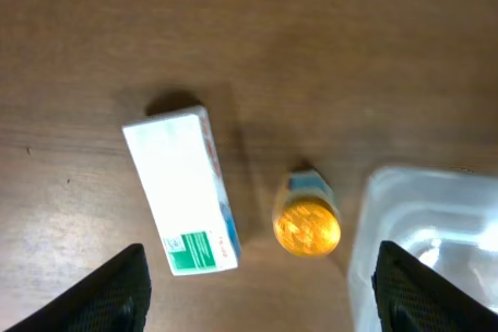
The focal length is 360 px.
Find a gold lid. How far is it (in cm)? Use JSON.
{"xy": [306, 224], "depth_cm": 22.0}
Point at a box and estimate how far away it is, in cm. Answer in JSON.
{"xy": [170, 139], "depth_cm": 23.6}
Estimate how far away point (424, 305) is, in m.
0.068
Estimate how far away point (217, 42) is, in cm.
24.2
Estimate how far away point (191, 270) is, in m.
0.269
